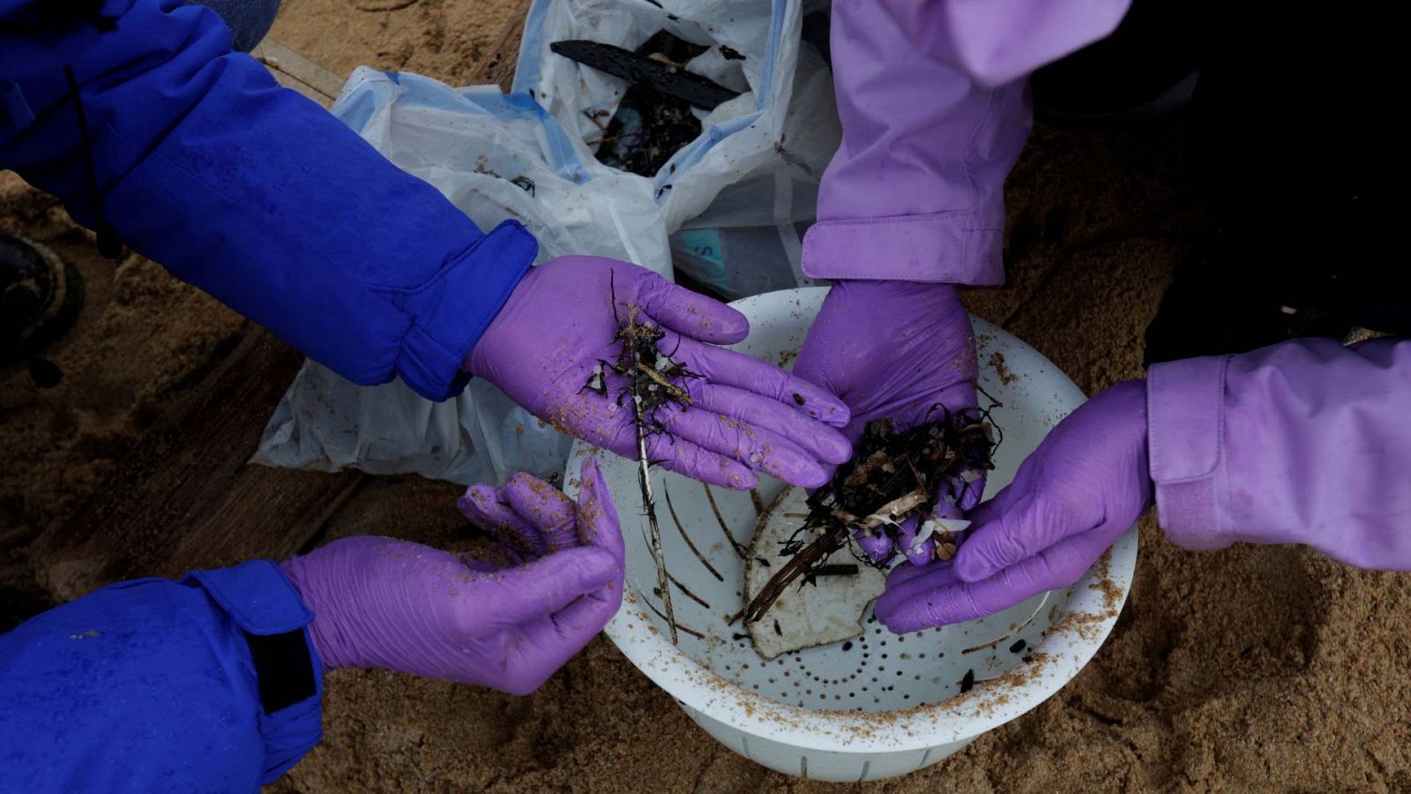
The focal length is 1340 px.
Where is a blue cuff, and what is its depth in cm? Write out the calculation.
Position in the image: (270, 617)
Opposite edges: (244, 563), (301, 758)
Apparent size = √((301 - 244)² + (758 - 563)²) = 203 px
Physical size ≈ 9.6 cm
Distance = focal length · physical size / apparent size = 1340 · 9.6 / 203 = 63.4 cm
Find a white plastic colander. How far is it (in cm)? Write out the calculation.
Position in the image: (872, 669)
Opposite edges: (614, 617), (1126, 588)
Apparent size = √((1126 - 614)² + (617 - 588)²) = 513 px
Physical size ≈ 26.6 cm
Distance = focal length · physical size / apparent size = 1340 · 26.6 / 513 = 69.5 cm
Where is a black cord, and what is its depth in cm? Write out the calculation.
Position in the image: (102, 225)
Opposite edges: (67, 63), (112, 258)
Apparent size = √((112 - 67)² + (258 - 63)²) = 200 px
Physical size ≈ 10.1 cm
Distance = focal length · physical size / apparent size = 1340 · 10.1 / 200 = 67.7 cm
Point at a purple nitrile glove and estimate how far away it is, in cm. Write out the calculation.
Position in the image: (695, 328)
Opposite edges: (500, 311), (847, 455)
Apparent size = √((847 - 500)² + (455 - 311)²) = 376 px
Physical size ≈ 19.3 cm
Distance = focal length · physical size / apparent size = 1340 · 19.3 / 376 = 68.8 cm
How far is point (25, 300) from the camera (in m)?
0.932
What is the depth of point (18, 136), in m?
0.652
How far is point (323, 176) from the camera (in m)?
0.693
